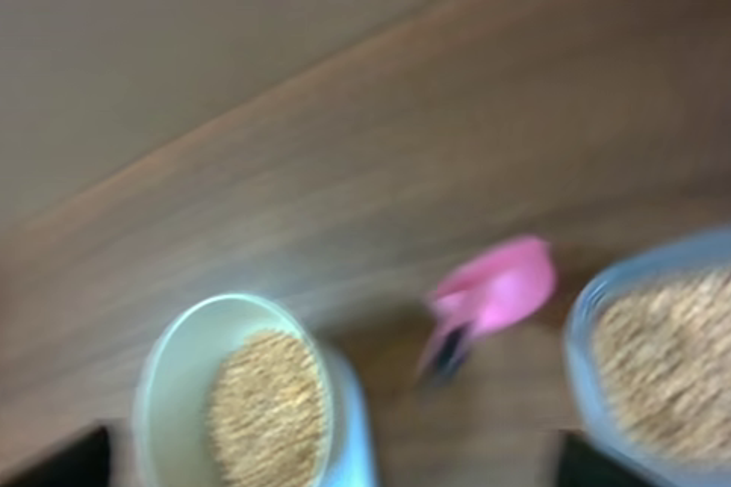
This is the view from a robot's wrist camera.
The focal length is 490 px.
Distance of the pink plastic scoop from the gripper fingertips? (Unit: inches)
10.0 in

